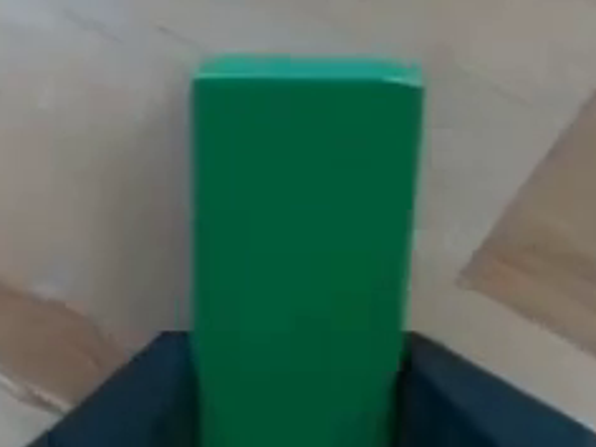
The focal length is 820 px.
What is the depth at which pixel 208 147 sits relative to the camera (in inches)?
3.19

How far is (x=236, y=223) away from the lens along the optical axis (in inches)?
3.28

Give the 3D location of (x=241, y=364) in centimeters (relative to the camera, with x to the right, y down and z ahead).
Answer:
(-0.6, 1.5, 8.8)

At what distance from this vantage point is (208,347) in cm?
8.7

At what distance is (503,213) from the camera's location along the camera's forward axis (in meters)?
0.097

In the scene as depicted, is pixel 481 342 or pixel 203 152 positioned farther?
pixel 481 342

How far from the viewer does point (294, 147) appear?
0.081 metres

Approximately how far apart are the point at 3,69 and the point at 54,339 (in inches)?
1.31

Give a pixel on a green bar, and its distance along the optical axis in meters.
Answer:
(301, 294), 0.086 meters

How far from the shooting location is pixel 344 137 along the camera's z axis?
0.267 feet

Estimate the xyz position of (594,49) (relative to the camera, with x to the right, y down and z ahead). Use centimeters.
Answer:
(3.2, -1.9, 9.1)

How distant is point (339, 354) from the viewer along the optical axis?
0.089 meters

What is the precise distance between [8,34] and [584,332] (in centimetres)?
7.5

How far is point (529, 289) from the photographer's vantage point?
100 millimetres

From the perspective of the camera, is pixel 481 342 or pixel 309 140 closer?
pixel 309 140
